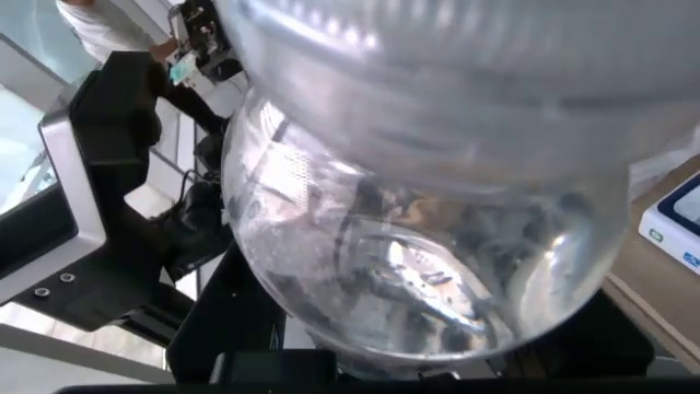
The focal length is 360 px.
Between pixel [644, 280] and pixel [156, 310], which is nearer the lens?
pixel [156, 310]
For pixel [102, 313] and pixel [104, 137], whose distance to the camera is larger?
pixel [102, 313]
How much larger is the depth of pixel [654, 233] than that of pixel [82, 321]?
approx. 7.6 inches
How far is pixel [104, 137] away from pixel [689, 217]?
approx. 24.0 inches
